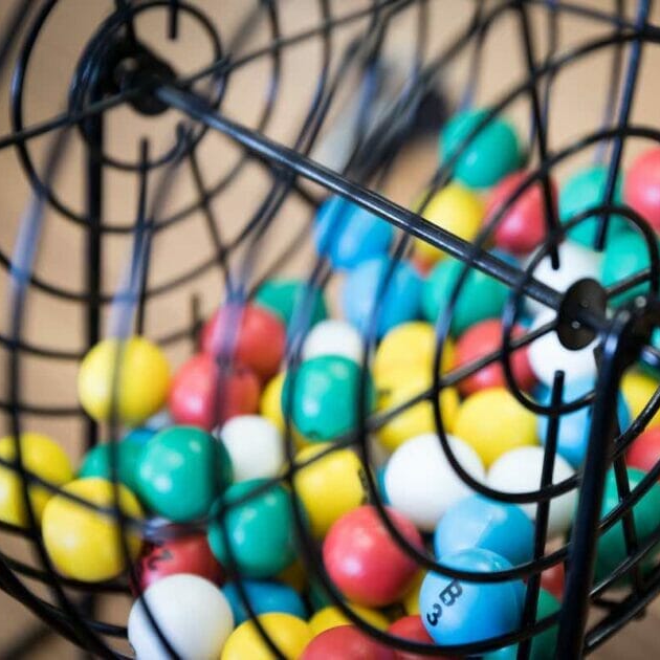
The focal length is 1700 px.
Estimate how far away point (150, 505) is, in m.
0.374
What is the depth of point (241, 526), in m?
0.361
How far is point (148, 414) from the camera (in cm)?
41.2
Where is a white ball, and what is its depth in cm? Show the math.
Location: (430, 478)
Edges: (391, 505), (469, 446)
Span in pixels = √((469 − 391)² + (505 − 446)²) = 98 px
Actual span ≈ 2.2 cm
Distance = focal length × actual span / span in pixels = 1700 × 2.2 / 98 = 38.2 cm
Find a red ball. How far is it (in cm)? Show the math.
Location: (370, 557)
Edges: (350, 511), (391, 602)
Span in pixels = √((391 − 350)² + (602 − 511)²) = 100 px
Actual span ≈ 2.1 cm
Distance = focal length × actual span / span in pixels = 1700 × 2.1 / 100 = 35.7 cm
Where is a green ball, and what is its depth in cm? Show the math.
Location: (642, 522)
Edges: (601, 578), (644, 473)
Span in pixels = √((644 − 601)² + (578 − 473)²) = 113 px
Actual span ≈ 2.5 cm
Distance = focal length × actual span / span in pixels = 1700 × 2.5 / 113 = 37.6 cm
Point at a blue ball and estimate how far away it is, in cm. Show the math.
Location: (469, 600)
Edges: (421, 614), (523, 586)
Span in pixels = √((523 − 421)² + (614 − 586)²) = 106 px
Actual span ≈ 2.1 cm
Distance = focal length × actual span / span in pixels = 1700 × 2.1 / 106 = 33.7 cm
